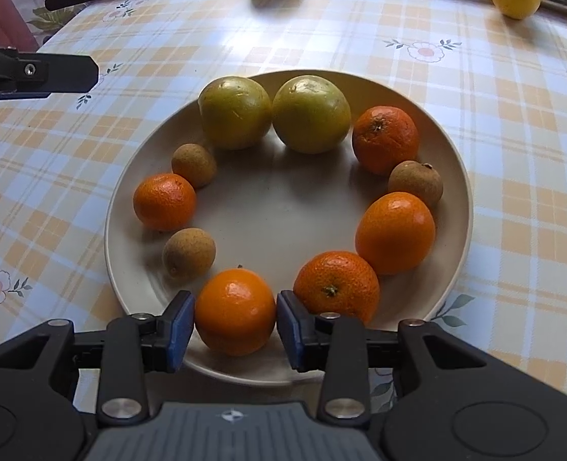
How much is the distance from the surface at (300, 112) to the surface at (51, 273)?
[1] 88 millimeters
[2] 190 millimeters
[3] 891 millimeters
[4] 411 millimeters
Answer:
2
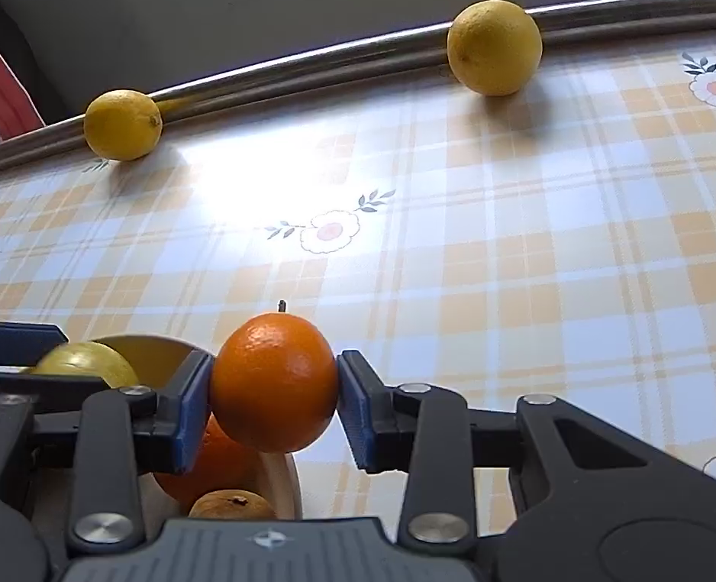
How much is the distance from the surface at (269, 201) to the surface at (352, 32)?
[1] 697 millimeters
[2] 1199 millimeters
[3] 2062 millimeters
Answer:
2
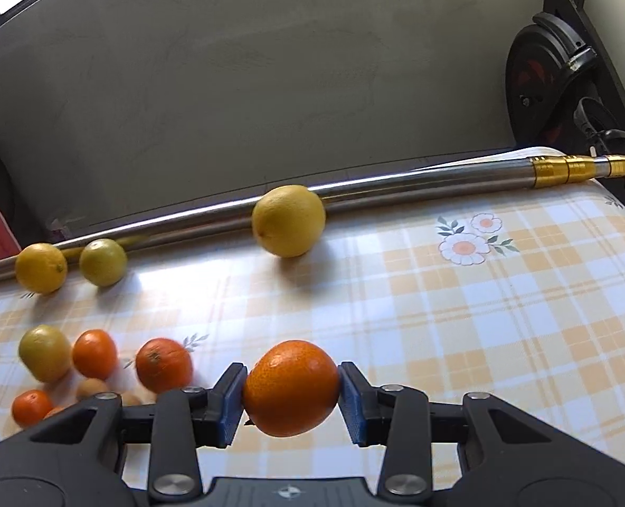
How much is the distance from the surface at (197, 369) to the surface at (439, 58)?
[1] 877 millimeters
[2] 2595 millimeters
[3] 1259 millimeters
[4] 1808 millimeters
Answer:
3
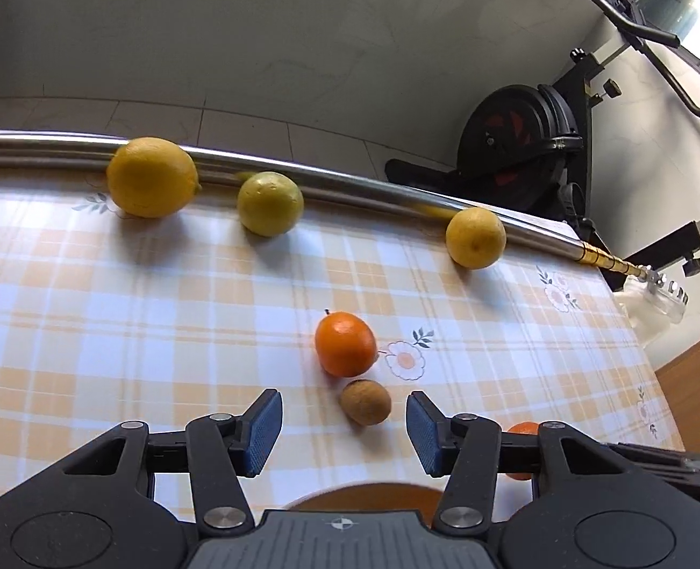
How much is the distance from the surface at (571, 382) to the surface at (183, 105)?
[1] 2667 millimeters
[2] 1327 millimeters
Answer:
2
